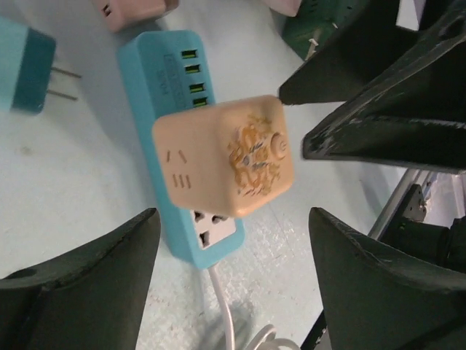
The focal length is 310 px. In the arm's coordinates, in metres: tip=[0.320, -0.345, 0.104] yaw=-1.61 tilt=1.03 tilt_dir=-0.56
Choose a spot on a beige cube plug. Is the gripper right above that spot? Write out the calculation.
Beige cube plug: pixel (222, 149)
Going straight down, the gripper lands at: (214, 209)
Offset right in the picture ≈ -0.005 m, ignoring height (the point only appears right of the landing spot because of the viewpoint)
Offset up in the picture ≈ 0.031 m
Picture right, in the arm's axes = (cos(yaw), sin(yaw)) = (cos(-1.61), sin(-1.61)) = (-0.039, -0.999)
Picture up, in the arm's axes = (-sin(yaw), cos(yaw)) = (0.999, -0.039)
Move = offset right · picture right + offset up · picture up = -0.005 · (-0.039, -0.999) + 0.031 · (0.999, -0.039) = (0.031, 0.004) m
Goal = tip + move = (0.320, -0.345) + (0.031, 0.004) = (0.351, -0.341) m
Length of the move = √(0.031² + 0.004²) = 0.031 m
Lined up (within 0.02 m)? 0.031 ≥ 0.02, so no
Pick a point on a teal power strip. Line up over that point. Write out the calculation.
Teal power strip: pixel (162, 60)
Going straight down, the gripper lands at: (214, 209)
Offset right in the picture ≈ -0.005 m
Offset up in the picture ≈ 0.087 m
Picture right, in the arm's axes = (cos(yaw), sin(yaw)) = (cos(-1.61), sin(-1.61)) = (-0.039, -0.999)
Picture up, in the arm's axes = (-sin(yaw), cos(yaw)) = (0.999, -0.039)
Move = offset right · picture right + offset up · picture up = -0.005 · (-0.039, -0.999) + 0.087 · (0.999, -0.039) = (0.087, 0.002) m
Goal = tip + move = (0.320, -0.345) + (0.087, 0.002) = (0.407, -0.343) m
Length of the move = √(0.087² + 0.002²) = 0.087 m
Lined up already (within 0.02 m)? 0.087 ≥ 0.02, so no
